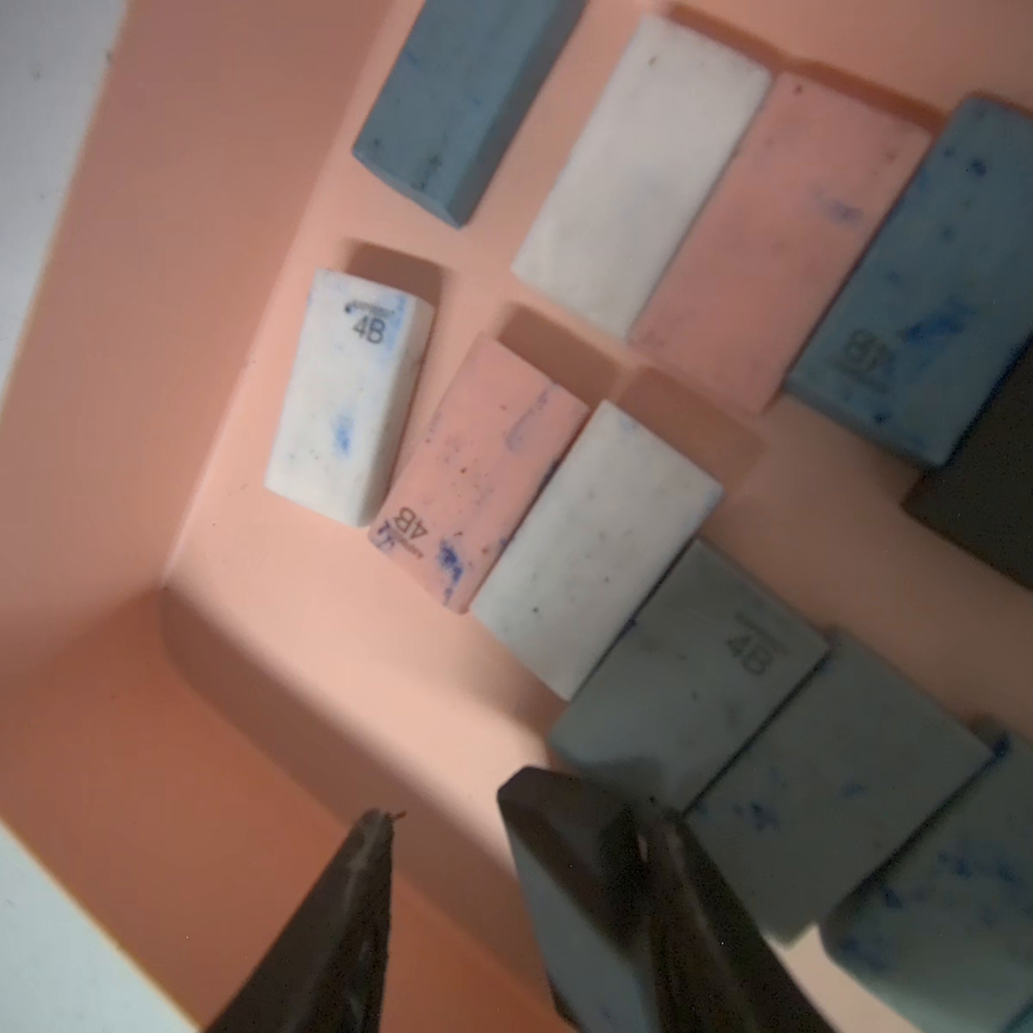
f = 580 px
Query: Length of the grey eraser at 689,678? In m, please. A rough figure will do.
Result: It's about 0.04 metres long.
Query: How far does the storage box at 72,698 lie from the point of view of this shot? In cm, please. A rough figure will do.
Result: About 12 centimetres from the camera.
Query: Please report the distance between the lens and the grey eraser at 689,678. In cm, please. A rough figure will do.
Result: 10 centimetres or so.
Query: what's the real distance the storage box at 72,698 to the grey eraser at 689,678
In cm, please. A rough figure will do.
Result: roughly 13 centimetres
